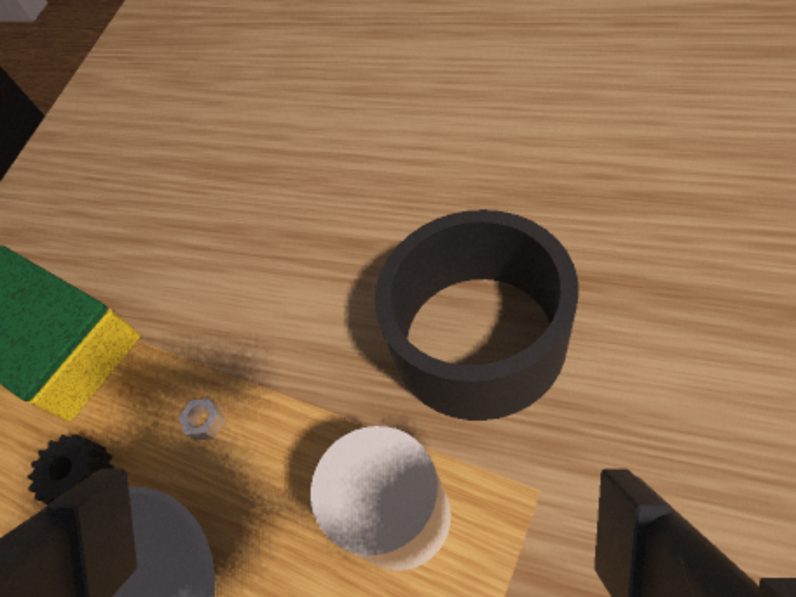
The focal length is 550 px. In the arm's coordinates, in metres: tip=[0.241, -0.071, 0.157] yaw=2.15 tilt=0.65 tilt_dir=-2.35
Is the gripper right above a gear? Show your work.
Gear: pixel (60, 465)
Spot straight below the gripper: (430, 573)
Offset right in the image ≈ -0.195 m
Offset up in the image ≈ 0.055 m
Image right, in the arm's axes = (cos(yaw), sin(yaw)) = (cos(2.15), sin(2.15)) = (-0.547, 0.837)
Image up, in the arm's axes = (-sin(yaw), cos(yaw)) = (-0.837, -0.547)
Move = offset right × image right + offset up × image up = -0.195 × (-0.547, 0.837) + 0.055 × (-0.837, -0.547) = (0.061, -0.193) m
New position = tip + move = (0.241, -0.071) + (0.061, -0.193) = (0.302, -0.264) m
Length of the move = √(0.061² + (-0.193)²) = 0.202 m
Lined up (within 0.02 m)? 0.202 ≥ 0.02, so no
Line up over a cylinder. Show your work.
Cylinder: pixel (381, 498)
Spot straight below the gripper: (430, 573)
Offset right in the image ≈ -0.012 m
Offset up in the image ≈ 0.022 m
Image right, in the arm's axes = (cos(yaw), sin(yaw)) = (cos(2.15), sin(2.15)) = (-0.547, 0.837)
Image up, in the arm's axes = (-sin(yaw), cos(yaw)) = (-0.837, -0.547)
Move = offset right × image right + offset up × image up = -0.012 × (-0.547, 0.837) + 0.022 × (-0.837, -0.547) = (-0.012, -0.022) m
New position = tip + move = (0.241, -0.071) + (-0.012, -0.022) = (0.229, -0.093) m
Length of the move = √((-0.012)² + (-0.022)²) = 0.025 m
Lined up before moving (within 0.02 m)? 0.025 ≥ 0.02, so no
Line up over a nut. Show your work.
Nut: pixel (196, 412)
Spot straight below the gripper: (430, 573)
Offset right in the image ≈ -0.125 m
Offset up in the image ≈ 0.083 m
Image right, in the arm's axes = (cos(yaw), sin(yaw)) = (cos(2.15), sin(2.15)) = (-0.547, 0.837)
Image up, in the arm's axes = (-sin(yaw), cos(yaw)) = (-0.837, -0.547)
Move = offset right × image right + offset up × image up = -0.125 × (-0.547, 0.837) + 0.083 × (-0.837, -0.547) = (-0.001, -0.150) m
New position = tip + move = (0.241, -0.071) + (-0.001, -0.150) = (0.240, -0.221) m
Length of the move = √((-0.001)² + (-0.150)²) = 0.150 m
Lined up before moving (within 0.02 m)? 0.150 ≥ 0.02, so no
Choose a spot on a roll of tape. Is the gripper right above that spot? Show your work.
Roll of tape: pixel (472, 259)
Spot straight below the gripper: (430, 573)
Offset right in the image ≈ 0.027 m
Offset up in the image ≈ 0.154 m
Image right, in the arm's axes = (cos(yaw), sin(yaw)) = (cos(2.15), sin(2.15)) = (-0.547, 0.837)
Image up, in the arm's axes = (-sin(yaw), cos(yaw)) = (-0.837, -0.547)
Move = offset right × image right + offset up × image up = 0.027 × (-0.547, 0.837) + 0.154 × (-0.837, -0.547) = (-0.144, -0.062) m
New position = tip + move = (0.241, -0.071) + (-0.144, -0.062) = (0.097, -0.133) m
Length of the move = √((-0.144)² + (-0.062)²) = 0.157 m
Lined up (within 0.02 m)? 0.157 ≥ 0.02, so no
